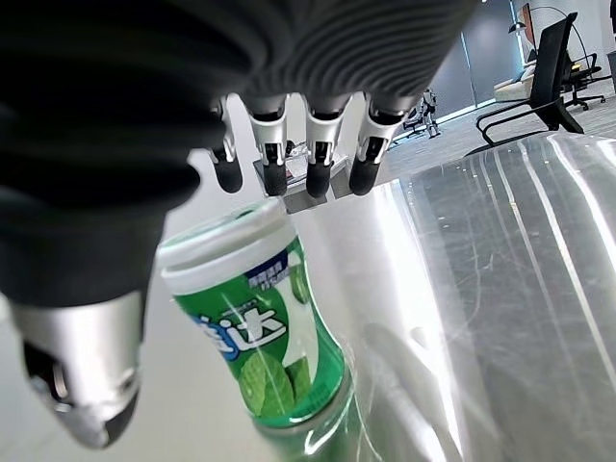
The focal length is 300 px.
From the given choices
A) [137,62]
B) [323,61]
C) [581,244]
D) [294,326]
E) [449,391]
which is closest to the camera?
[137,62]

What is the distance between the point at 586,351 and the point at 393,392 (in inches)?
3.60

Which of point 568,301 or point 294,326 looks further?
point 568,301

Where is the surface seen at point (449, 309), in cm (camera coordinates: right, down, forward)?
(9.8, 4.0, 19.0)

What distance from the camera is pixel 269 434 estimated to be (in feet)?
0.379

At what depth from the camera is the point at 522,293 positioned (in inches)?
7.25

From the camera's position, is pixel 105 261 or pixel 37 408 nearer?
pixel 105 261

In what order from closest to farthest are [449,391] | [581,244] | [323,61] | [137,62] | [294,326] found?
[137,62] → [323,61] → [294,326] → [449,391] → [581,244]

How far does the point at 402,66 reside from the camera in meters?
0.069

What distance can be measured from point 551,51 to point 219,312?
5.760 feet

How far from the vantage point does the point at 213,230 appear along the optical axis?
97 mm

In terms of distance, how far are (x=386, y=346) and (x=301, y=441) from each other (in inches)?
3.36

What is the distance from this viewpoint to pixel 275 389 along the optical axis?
0.356 ft

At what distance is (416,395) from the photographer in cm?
14.8

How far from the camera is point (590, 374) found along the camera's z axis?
5.16 inches

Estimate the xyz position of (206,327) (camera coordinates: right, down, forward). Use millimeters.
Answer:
(-29, 27, 99)

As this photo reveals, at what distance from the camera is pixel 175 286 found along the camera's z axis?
94mm

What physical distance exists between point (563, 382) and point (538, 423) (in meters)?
0.025

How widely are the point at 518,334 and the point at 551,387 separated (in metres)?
0.033

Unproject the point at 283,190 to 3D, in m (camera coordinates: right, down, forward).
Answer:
(-0.006, -0.032, 0.171)

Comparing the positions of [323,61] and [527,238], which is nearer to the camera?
[323,61]

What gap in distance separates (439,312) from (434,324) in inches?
0.45

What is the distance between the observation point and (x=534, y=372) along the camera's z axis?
140 mm
